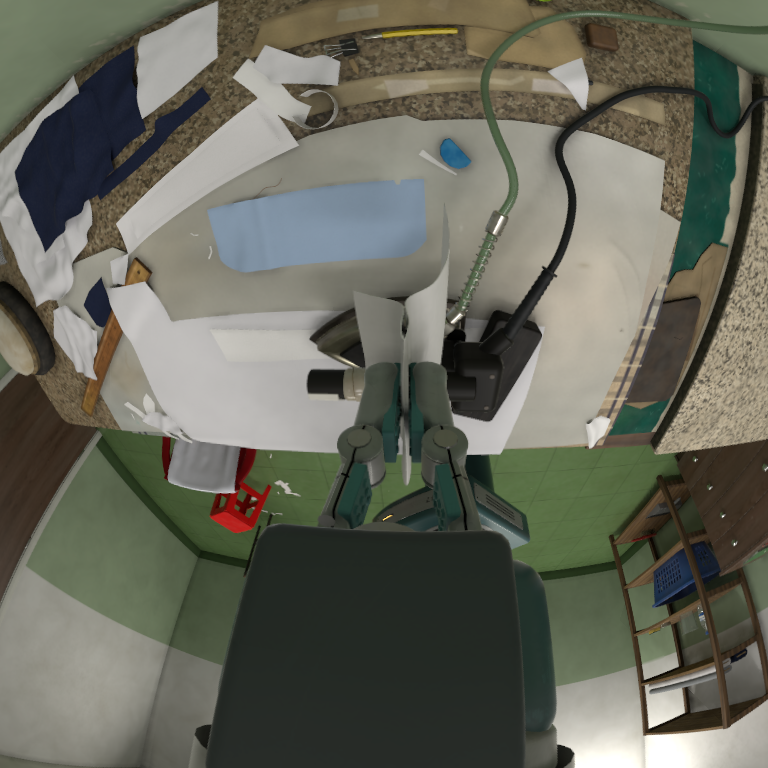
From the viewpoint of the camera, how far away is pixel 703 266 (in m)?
0.369

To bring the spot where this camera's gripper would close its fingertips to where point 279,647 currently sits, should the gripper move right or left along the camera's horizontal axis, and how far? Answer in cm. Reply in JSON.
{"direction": "left", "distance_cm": 1.8}

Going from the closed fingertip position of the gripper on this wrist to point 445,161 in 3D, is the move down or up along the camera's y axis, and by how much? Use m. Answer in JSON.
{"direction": "up", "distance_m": 0.232}

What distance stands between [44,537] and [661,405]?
309.9cm

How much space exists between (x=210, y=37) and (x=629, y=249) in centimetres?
55.4

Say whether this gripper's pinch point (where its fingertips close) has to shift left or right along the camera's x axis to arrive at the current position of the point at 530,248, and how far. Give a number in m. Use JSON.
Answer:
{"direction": "right", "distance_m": 0.161}

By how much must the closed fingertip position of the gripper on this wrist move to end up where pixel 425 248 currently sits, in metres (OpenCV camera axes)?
(0.039, -0.158, 0.251)

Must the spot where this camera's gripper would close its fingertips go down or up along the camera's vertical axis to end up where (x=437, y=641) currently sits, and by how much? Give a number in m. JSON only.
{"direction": "down", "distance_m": 0.020}

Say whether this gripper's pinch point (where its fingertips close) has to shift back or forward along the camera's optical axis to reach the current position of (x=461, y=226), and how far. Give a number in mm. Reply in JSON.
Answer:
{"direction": "forward", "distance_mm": 231}

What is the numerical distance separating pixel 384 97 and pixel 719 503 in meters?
2.273

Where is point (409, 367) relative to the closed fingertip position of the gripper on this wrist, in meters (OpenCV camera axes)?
(0.002, -0.011, 0.001)

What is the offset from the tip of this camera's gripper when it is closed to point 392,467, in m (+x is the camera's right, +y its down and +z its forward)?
(0.039, 0.455, 1.766)

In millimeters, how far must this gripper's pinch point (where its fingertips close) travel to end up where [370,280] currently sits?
311

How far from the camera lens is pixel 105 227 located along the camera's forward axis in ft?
1.184

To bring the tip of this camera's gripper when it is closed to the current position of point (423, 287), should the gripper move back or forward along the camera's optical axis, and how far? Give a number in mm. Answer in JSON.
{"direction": "forward", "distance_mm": 283}

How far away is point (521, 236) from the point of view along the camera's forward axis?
1.145 feet

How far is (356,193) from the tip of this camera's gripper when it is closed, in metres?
0.303

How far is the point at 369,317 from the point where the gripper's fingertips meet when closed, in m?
0.032

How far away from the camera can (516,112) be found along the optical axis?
0.265 m

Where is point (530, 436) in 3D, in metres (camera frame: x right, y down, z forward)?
(0.247, 0.088, 0.548)
